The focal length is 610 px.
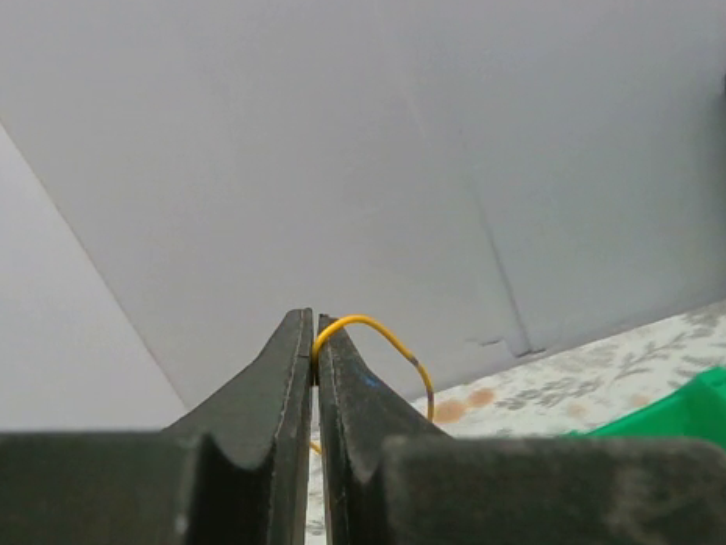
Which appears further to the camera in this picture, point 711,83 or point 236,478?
point 711,83

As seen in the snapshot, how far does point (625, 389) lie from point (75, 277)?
0.564 m

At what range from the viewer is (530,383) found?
0.678 m

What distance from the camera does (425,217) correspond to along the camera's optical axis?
0.650 meters

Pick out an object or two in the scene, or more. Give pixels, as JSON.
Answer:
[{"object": "thin yellow wire", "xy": [377, 327]}]

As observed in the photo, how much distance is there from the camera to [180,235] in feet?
2.128

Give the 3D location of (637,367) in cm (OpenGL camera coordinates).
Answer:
(27.6, -9.6, -63.7)

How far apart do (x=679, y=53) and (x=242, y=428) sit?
2.099ft

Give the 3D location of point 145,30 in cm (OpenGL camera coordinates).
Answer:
(-20.6, 23.0, -56.1)

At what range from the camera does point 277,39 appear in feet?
1.872

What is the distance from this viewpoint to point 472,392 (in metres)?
0.701

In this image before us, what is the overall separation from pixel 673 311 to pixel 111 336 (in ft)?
2.009

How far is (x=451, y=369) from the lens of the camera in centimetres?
72.2

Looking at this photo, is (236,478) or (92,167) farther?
(92,167)

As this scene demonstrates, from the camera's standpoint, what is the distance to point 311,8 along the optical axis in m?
0.560

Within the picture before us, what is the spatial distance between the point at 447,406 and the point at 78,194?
463 mm

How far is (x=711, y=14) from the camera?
57.4cm

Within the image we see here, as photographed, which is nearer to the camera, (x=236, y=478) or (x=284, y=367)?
(x=236, y=478)
